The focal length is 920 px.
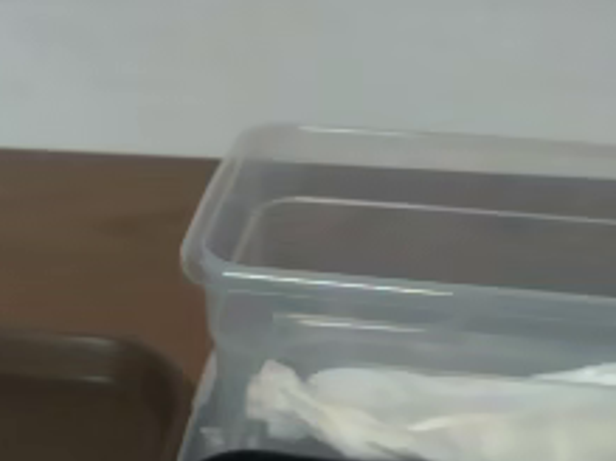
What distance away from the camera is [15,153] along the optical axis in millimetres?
629

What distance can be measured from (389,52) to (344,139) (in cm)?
22.1

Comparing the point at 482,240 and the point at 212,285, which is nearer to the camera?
the point at 212,285

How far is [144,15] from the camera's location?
0.59 m

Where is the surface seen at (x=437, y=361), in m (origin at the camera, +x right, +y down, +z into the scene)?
(0.044, 0.044, 0.305)

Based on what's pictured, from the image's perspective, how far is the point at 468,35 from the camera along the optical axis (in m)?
0.58

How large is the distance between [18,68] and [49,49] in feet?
0.09

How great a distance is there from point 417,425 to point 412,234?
8.8 cm

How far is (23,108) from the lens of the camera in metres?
0.62

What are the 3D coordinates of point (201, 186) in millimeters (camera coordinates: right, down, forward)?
(-68, -27, 586)

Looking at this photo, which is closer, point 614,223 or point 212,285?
point 212,285

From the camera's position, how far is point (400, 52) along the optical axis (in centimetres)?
59.0

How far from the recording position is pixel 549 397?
329 mm

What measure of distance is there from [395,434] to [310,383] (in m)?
0.04

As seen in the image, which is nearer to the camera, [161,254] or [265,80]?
[161,254]

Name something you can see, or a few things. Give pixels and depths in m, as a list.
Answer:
- napkin (459, 423): 0.347 m

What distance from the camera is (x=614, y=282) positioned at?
1.329 feet

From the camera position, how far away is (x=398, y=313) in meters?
0.29
